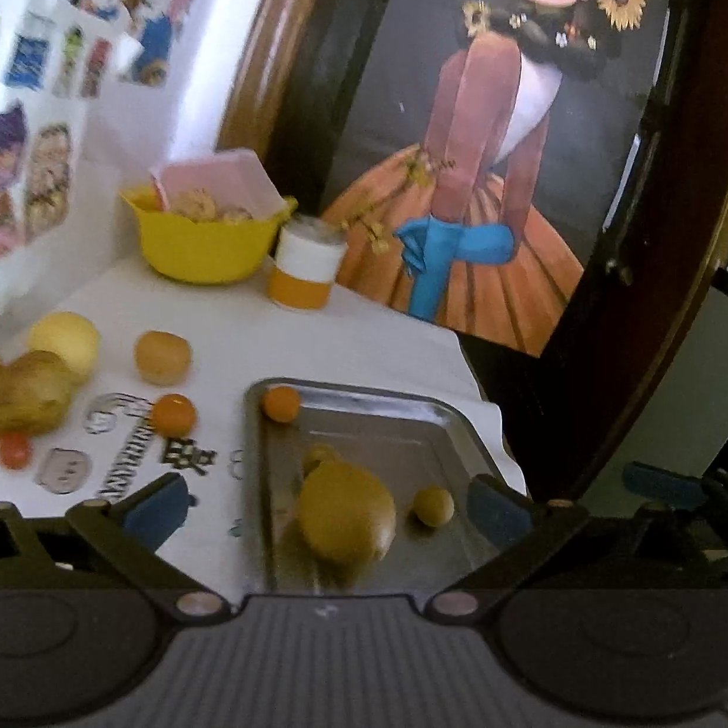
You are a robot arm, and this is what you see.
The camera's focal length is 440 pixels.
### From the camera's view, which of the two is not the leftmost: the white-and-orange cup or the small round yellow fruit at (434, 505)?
The small round yellow fruit

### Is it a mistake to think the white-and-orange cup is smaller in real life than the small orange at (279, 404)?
Yes

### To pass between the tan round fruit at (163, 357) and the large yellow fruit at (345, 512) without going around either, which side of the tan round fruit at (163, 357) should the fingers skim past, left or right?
Right

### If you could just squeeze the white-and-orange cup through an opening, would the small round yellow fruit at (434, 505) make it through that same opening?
Yes

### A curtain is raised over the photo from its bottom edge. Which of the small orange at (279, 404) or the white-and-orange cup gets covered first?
The small orange

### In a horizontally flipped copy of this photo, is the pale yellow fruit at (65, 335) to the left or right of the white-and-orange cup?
Right

